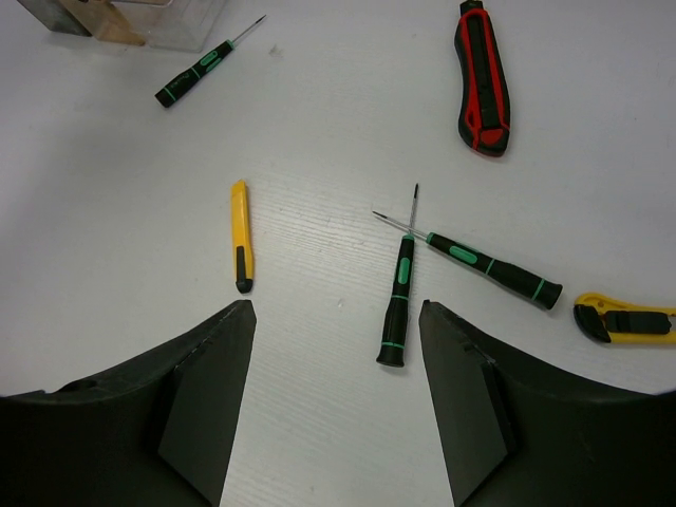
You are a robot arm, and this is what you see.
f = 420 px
distance from camera to the yellow utility knife at (242,235) (m) ... 0.348
camera-to-surface at (348,124) distance (m) ... 0.372
the surface at (161,351) or the surface at (668,179) farther away ... surface at (668,179)
the surface at (592,370) camera distance (m) ... 0.265
